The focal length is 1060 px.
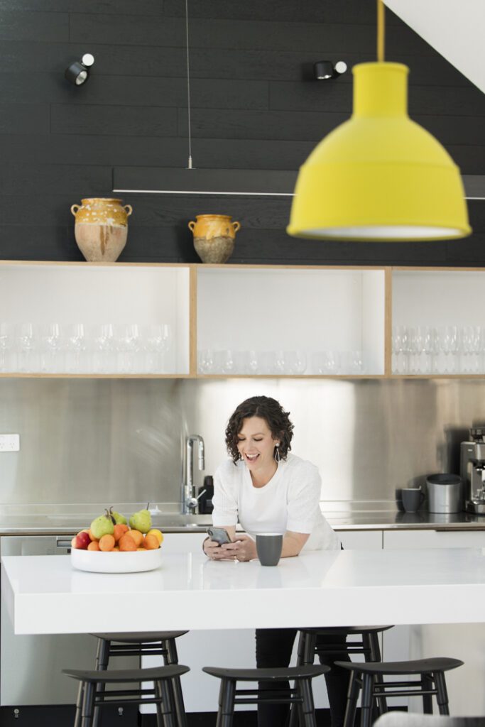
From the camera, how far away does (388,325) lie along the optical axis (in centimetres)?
539

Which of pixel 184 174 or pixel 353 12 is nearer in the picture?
pixel 184 174

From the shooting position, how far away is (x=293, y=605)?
10.0ft

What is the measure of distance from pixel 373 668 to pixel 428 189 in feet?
5.77

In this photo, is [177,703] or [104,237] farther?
[104,237]

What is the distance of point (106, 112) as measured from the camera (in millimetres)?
5512

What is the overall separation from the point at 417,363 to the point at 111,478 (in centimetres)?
170

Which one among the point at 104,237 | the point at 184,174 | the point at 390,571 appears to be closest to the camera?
the point at 390,571

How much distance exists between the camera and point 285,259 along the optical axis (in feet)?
18.6

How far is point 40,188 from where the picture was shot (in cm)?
544

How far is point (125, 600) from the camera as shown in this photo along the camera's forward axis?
3004 millimetres

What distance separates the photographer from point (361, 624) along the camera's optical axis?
3.11m

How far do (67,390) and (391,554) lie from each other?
2257 millimetres

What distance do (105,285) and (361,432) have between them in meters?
1.58

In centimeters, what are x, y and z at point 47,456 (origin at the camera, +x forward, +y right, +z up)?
(547, -100, -48)

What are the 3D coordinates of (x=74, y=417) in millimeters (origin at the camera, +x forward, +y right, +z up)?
(5496, -870, -282)

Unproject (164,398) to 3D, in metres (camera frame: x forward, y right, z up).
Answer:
(5.57, -0.41, -0.18)

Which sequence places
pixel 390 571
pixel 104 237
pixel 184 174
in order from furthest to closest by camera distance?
1. pixel 104 237
2. pixel 184 174
3. pixel 390 571

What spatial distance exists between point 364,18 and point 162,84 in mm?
1163

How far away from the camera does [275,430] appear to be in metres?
3.96

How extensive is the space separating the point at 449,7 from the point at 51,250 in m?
2.34

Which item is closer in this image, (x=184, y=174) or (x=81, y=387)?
(x=184, y=174)

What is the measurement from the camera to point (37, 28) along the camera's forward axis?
17.9 feet
